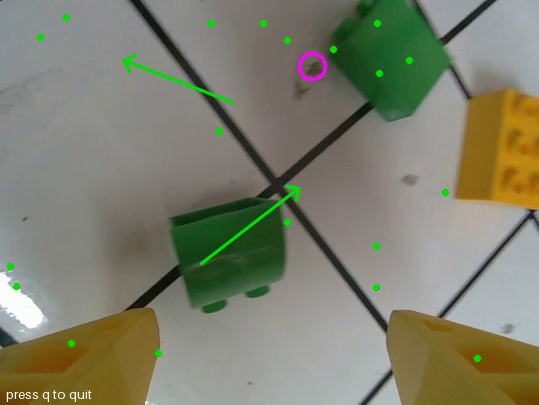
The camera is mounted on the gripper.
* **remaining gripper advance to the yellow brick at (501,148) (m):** 0.066
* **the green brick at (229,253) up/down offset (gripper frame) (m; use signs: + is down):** -0.018
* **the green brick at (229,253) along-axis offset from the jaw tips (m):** 0.010
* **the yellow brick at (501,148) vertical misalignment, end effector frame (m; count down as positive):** -0.032
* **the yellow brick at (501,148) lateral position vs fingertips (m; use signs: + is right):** +0.096
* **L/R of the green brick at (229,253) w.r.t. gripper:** left
